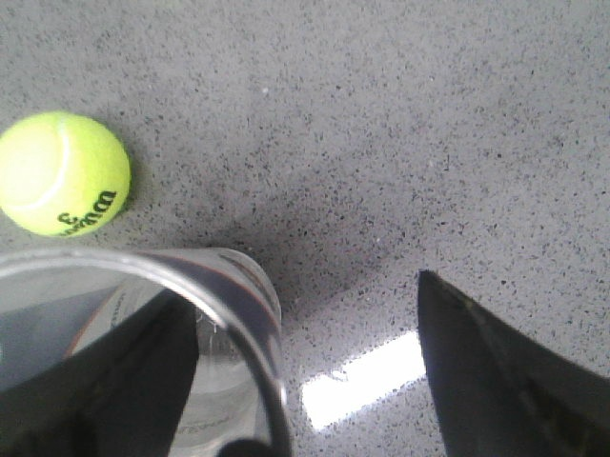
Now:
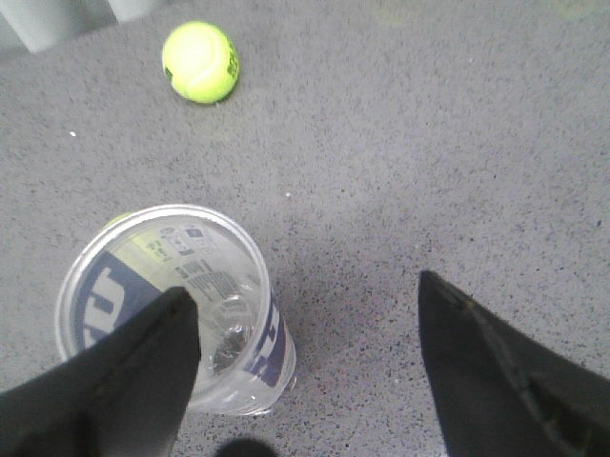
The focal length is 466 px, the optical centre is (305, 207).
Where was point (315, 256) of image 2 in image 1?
[301, 176]
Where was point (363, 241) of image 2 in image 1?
[364, 156]
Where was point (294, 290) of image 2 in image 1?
[274, 220]
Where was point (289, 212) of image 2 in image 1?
[267, 116]
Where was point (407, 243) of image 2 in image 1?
[419, 159]
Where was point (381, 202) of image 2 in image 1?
[388, 104]
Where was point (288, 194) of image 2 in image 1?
[265, 90]
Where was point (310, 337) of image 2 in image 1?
[296, 278]
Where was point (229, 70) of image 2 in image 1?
out of view
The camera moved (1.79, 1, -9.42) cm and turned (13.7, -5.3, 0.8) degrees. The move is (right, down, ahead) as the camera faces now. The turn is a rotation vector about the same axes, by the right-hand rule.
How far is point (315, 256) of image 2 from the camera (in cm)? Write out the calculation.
Match in image 1: (301, 176)
Lens distortion: small
Without the rotation = (301, 176) rotated by (-13.7, 5.3, -0.8) degrees = (345, 288)
Shift in y = 288 - 256 = 32 px
Pixels from centre = 288 - 207 = 81 px
Depth = (focal length * move down - pixels from centre * move ahead) / shift = (466 * 1 - 81 * (-9.42)) / 32 = (466 - (-763.02)) / 32 = 1229.02 / 32 = 38.4 cm
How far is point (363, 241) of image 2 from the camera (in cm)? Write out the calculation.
Match in image 1: (364, 156)
Lens distortion: small
Without the rotation = (364, 156) rotated by (-13.7, 5.3, -0.8) degrees = (409, 267)
Shift in x = 409 - 363 = 46 px
Pixels from centre = 409 - 305 = 104 px
Depth = (focal length * move right - pixels from centre * move ahead) / shift = (466 * 1.79 - 104 * (-9.42)) / 46 = (834.14 - (-979.68)) / 46 = 1813.82 / 46 = 39.4 cm
